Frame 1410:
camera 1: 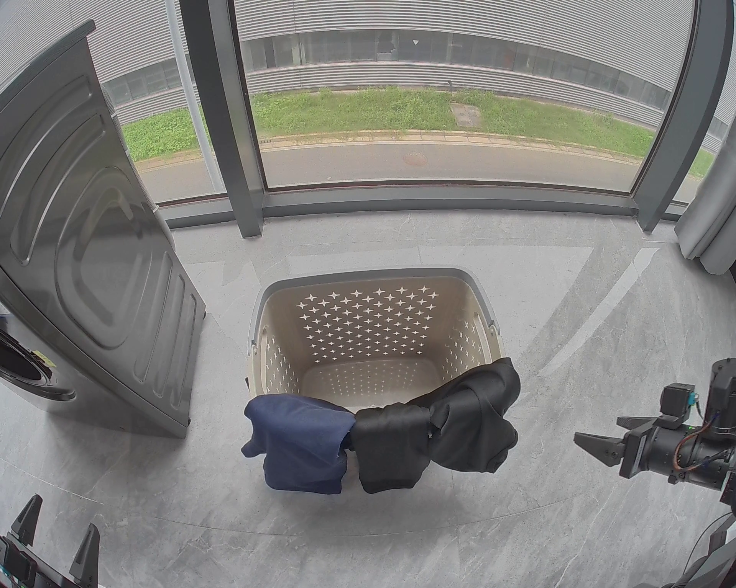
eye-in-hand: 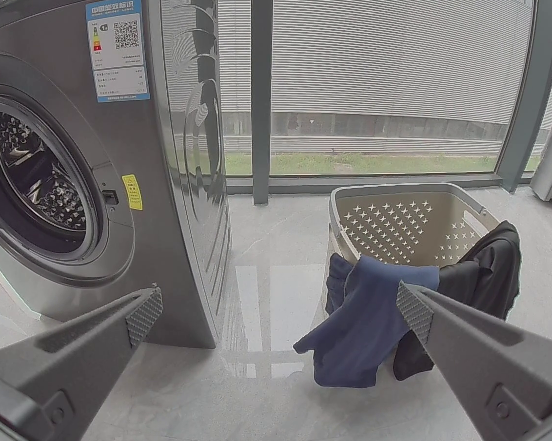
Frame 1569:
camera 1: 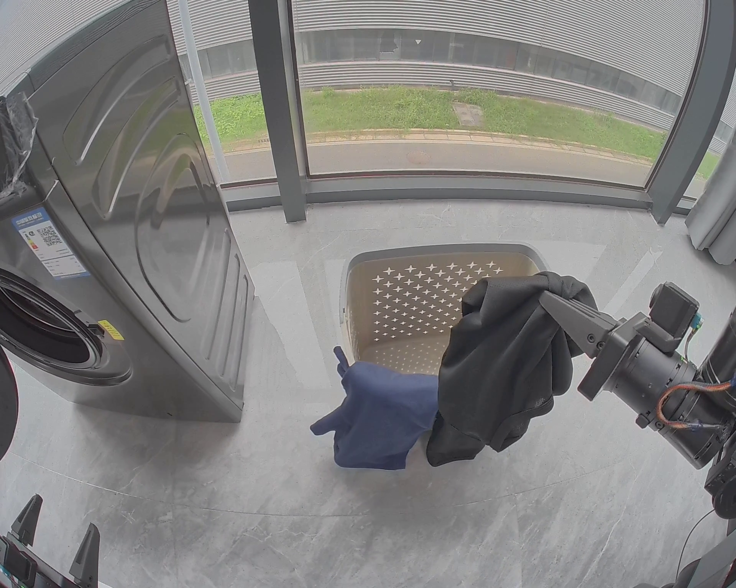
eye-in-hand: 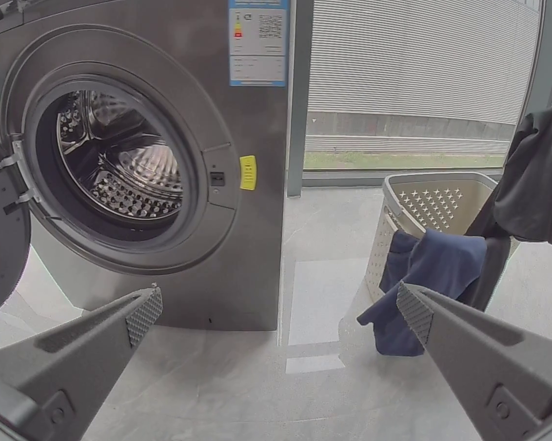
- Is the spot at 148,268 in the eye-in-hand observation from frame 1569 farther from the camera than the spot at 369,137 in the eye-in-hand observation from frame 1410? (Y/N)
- N
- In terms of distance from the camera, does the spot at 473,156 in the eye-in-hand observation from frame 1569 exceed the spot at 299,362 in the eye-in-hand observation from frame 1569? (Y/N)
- Y
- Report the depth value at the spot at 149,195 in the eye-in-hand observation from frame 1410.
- about 12.2 inches
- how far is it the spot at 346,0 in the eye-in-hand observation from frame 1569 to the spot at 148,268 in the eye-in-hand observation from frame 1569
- about 45.0 inches
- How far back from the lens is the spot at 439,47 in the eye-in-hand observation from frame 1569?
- about 34.1 inches
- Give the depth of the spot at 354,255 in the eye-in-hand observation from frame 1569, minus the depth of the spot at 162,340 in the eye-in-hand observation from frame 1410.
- 11.7 inches
